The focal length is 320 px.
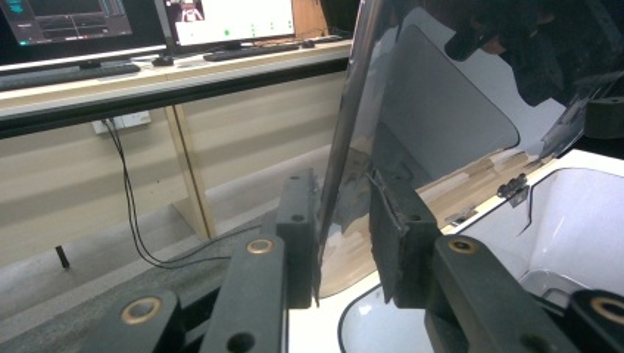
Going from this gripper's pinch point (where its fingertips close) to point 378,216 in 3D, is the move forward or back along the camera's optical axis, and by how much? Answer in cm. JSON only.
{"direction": "back", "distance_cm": 1.8}

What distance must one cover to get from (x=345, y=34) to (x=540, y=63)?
71.82 inches

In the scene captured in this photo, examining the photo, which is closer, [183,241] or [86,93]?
[86,93]

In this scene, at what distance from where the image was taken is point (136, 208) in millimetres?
1195

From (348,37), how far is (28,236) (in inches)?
64.82

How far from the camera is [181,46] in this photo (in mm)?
1404

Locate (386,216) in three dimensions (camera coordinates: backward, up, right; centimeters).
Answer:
(-8.9, -1.1, 2.1)

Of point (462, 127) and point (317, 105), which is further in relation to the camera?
point (317, 105)

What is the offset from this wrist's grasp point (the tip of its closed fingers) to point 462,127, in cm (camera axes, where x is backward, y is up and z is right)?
(-5.4, 3.4, 6.9)

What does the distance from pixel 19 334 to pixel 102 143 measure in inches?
28.11

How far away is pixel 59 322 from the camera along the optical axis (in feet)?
3.65

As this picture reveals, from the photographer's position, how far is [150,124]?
1131mm

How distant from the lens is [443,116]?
0.501 ft

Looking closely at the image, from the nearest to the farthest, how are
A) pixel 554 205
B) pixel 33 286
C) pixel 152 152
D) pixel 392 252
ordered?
1. pixel 392 252
2. pixel 554 205
3. pixel 152 152
4. pixel 33 286

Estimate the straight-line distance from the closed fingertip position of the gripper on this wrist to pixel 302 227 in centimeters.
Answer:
3.7

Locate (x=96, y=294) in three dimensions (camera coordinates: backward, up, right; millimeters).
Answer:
(-1212, -452, -827)

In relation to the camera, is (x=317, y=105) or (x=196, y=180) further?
(x=317, y=105)

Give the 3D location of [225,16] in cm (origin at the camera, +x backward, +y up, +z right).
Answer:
(-145.2, 73.2, -39.6)

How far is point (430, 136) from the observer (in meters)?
0.15

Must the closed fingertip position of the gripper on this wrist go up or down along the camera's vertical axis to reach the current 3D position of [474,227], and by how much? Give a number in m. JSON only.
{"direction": "down", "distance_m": 0.023}

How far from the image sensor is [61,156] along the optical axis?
3.284 feet

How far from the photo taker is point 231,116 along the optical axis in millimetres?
1328

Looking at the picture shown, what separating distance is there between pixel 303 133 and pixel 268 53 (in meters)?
0.40

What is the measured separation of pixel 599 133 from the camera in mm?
189

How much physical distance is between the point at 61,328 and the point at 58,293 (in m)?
0.20

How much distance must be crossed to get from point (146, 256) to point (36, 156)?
58.6cm

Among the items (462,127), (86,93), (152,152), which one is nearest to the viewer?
(462,127)
